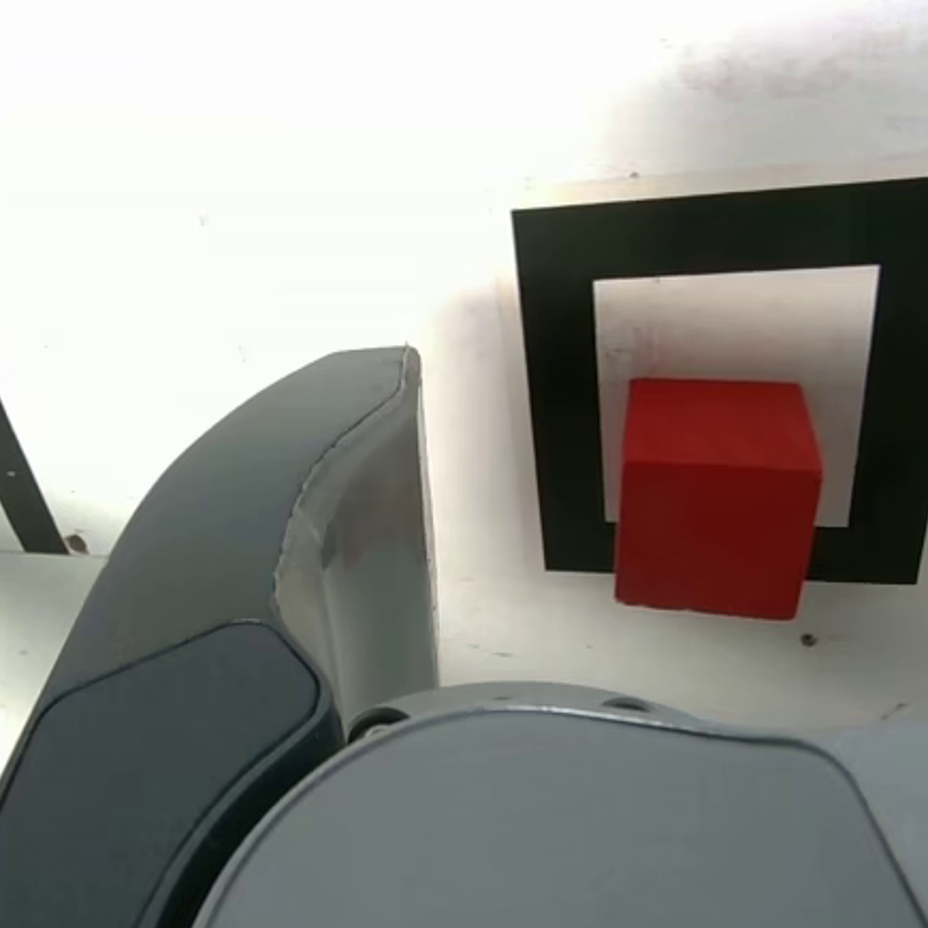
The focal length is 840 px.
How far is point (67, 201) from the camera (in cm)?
22.4
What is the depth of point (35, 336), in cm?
25.0
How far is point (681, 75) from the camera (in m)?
0.17
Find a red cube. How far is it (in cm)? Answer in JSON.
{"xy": [722, 478], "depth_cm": 16.7}
